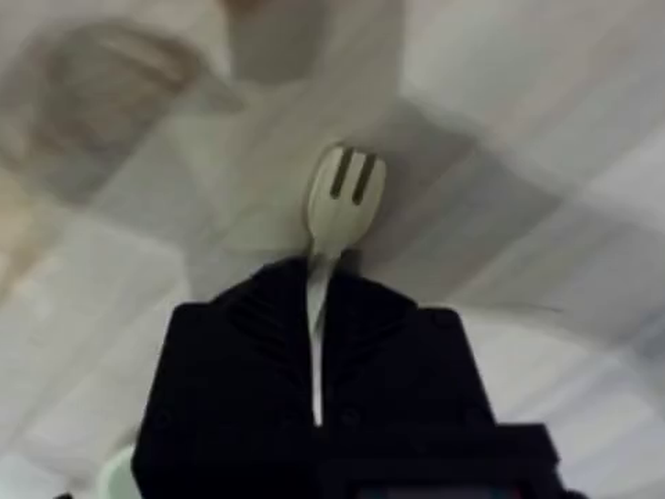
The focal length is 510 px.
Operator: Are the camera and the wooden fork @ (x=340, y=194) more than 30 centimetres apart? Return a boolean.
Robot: False
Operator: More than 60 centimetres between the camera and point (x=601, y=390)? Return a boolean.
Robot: False
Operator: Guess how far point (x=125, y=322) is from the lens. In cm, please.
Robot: 21.2 centimetres.
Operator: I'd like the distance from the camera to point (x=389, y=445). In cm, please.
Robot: 10.4 centimetres.
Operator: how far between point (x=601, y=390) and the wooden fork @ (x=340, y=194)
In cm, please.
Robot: 17.5 centimetres.
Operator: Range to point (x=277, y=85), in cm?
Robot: 17.2 centimetres.
